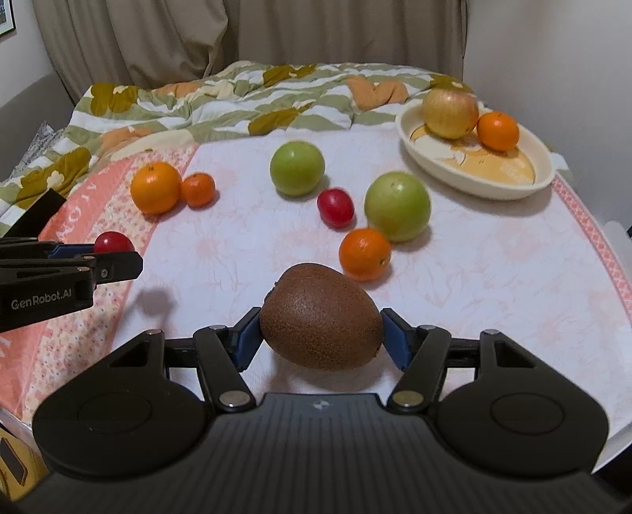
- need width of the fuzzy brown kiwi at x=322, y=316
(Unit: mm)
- It measures about 54 millimeters.
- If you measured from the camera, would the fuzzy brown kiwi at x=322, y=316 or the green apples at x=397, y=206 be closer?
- The fuzzy brown kiwi is closer.
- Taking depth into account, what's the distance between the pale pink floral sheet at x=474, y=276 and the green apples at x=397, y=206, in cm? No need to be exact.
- Roughly 8 centimeters.
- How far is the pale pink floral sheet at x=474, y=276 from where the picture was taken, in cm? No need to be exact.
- Looks like 21 centimeters.
